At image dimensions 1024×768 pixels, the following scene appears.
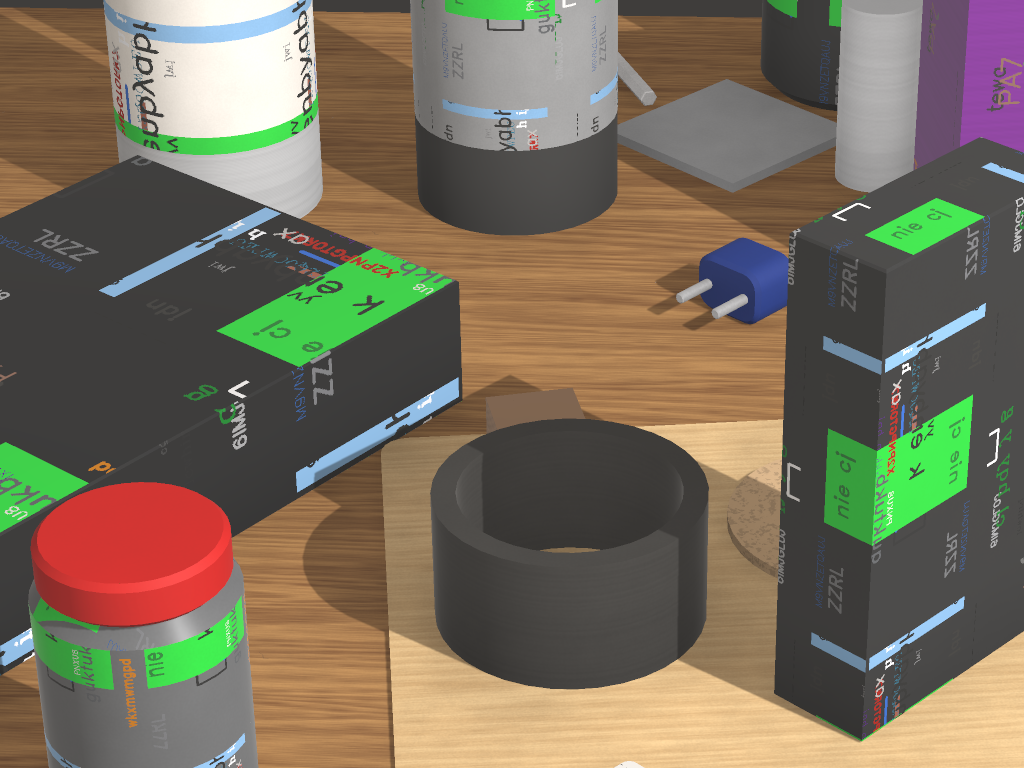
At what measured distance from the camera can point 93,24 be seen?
1435 millimetres

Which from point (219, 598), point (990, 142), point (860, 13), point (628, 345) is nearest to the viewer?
point (219, 598)

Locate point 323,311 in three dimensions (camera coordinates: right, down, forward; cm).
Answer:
(-7.0, -2.7, 106.1)

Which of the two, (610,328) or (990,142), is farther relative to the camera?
(610,328)

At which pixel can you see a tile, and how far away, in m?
(729, 135), 1.299 m

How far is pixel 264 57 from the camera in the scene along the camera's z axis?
3.924 feet

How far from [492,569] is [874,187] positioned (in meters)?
0.395

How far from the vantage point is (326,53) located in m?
1.399

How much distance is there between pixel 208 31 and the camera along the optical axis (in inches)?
46.51

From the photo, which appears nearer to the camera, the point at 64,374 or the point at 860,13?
the point at 64,374

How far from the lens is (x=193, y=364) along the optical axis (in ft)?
3.373

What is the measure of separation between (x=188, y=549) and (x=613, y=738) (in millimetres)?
169

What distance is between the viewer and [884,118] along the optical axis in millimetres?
1238

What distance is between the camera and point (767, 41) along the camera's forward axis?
52.69 inches

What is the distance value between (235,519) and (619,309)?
0.218 meters

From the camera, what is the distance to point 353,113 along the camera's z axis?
1.338 metres

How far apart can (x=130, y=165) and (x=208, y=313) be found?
0.134m

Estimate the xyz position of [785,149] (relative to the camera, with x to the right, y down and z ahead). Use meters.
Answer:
(0.122, -0.105, 1.285)
